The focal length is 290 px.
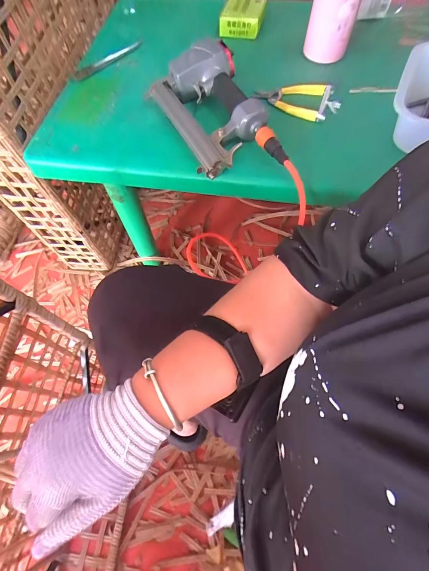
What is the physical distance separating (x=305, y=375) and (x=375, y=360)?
0.051 metres

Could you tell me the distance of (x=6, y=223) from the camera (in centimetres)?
24.5

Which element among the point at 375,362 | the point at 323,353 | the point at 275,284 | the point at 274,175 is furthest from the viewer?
the point at 274,175

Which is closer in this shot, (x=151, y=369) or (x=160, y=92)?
(x=151, y=369)

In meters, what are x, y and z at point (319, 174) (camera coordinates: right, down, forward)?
(0.188, -0.198, 0.526)

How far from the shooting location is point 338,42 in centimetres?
54.3

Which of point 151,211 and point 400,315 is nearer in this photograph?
point 400,315

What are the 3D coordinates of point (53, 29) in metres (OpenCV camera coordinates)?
(-0.313, -0.497, 0.571)

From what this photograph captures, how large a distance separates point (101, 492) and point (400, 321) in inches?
9.05

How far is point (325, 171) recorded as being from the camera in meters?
0.522

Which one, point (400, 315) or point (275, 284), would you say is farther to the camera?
point (275, 284)

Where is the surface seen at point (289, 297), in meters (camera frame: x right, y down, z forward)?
(0.070, 0.011, 0.274)

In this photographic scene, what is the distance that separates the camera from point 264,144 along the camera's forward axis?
0.437m

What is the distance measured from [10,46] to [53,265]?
0.588m

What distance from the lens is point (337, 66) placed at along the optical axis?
56.2cm

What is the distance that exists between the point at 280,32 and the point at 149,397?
2.229ft

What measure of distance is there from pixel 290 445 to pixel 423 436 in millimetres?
83

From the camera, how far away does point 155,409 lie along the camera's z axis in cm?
23.4

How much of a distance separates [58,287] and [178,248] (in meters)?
0.389

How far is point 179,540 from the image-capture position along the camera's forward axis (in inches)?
26.36

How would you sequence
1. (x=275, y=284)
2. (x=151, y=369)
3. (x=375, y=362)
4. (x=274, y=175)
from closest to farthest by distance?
(x=375, y=362)
(x=151, y=369)
(x=275, y=284)
(x=274, y=175)

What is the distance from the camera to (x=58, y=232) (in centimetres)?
74.3

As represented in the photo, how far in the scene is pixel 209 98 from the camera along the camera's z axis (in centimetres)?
48.9
